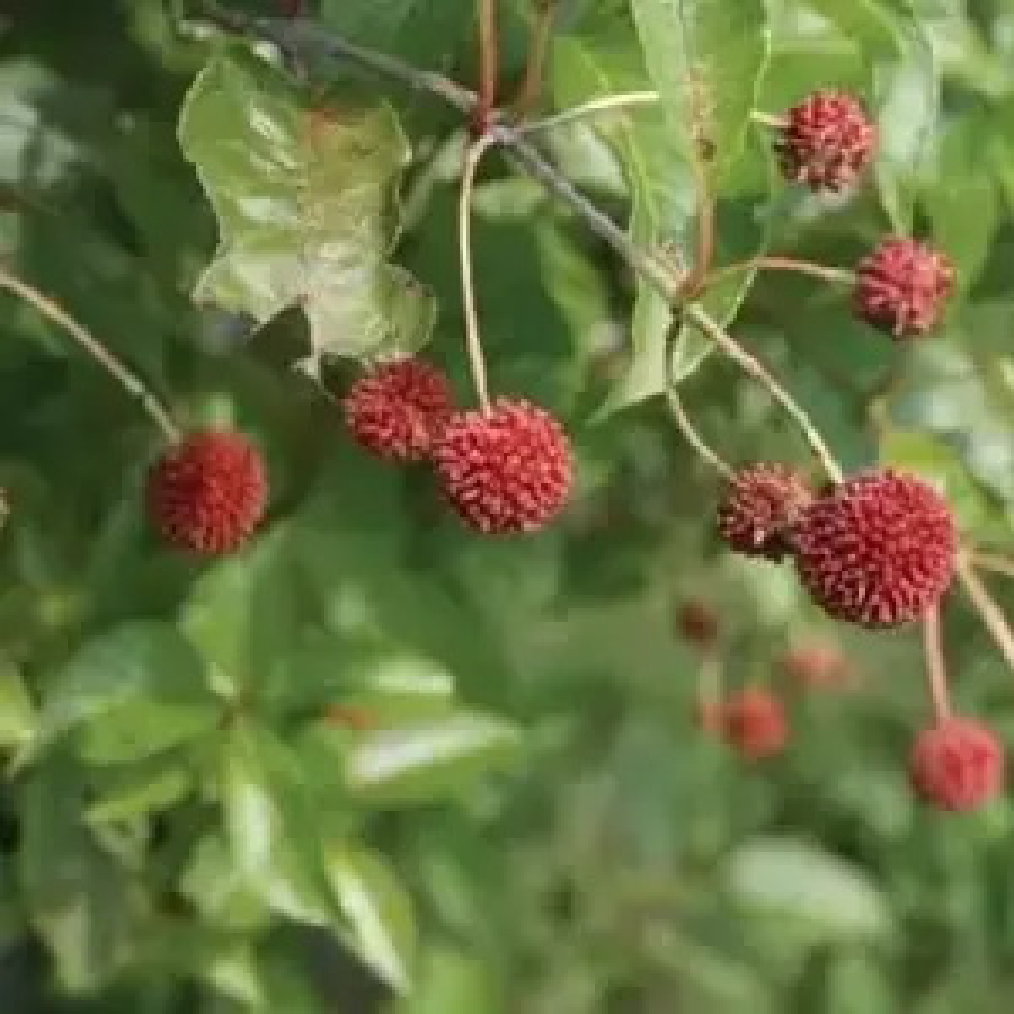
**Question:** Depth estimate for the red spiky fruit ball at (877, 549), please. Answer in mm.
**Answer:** 581 millimetres

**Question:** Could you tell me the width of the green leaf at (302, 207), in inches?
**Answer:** 1.2 inches

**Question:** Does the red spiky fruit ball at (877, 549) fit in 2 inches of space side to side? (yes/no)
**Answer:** Yes

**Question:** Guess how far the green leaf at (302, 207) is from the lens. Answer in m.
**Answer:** 0.584 metres

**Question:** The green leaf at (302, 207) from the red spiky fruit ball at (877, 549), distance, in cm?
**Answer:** 8.3 centimetres

